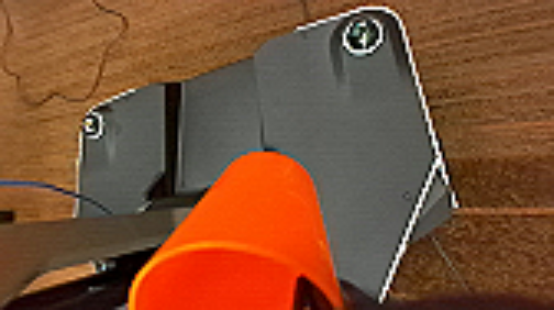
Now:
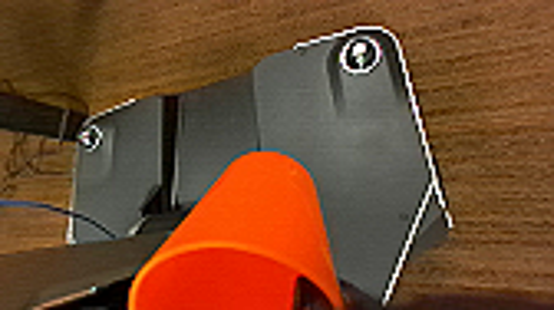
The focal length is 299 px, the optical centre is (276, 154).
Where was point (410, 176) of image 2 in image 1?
[413, 156]
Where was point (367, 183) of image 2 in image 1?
[371, 164]
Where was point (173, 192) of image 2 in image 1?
[176, 179]
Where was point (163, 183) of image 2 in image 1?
[166, 169]
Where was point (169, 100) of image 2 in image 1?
[172, 88]
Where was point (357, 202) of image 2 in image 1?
[361, 184]
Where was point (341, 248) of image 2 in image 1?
[345, 230]
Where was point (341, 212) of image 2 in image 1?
[344, 194]
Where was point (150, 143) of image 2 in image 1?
[153, 130]
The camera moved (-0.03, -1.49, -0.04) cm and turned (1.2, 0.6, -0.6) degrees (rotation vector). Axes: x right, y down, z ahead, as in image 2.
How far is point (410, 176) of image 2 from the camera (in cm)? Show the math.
Same point in image 1: (413, 156)
Lens distortion: small
Without the rotation = (413, 156) rotated by (-1.2, -0.6, 0.6) degrees = (409, 164)
Shift in y = 164 - 176 = -12 px
Pixels from centre = 164 - 154 = 10 px
Depth = (focal length * move down - pixels from centre * move ahead) / shift = (299 * (-1.49) - 10 * (-0.04)) / (-12) = (-445.51 - (-0.4)) / (-12) = -445.11 / (-12) = 37.1 cm
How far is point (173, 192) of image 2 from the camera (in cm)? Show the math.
Same point in image 1: (176, 179)
Lens distortion: small
Without the rotation = (176, 179) rotated by (-1.2, -0.6, 0.6) degrees = (172, 184)
Shift in y = 184 - 192 = -8 px, too small to triangulate
Depth ≈ 53.5 cm
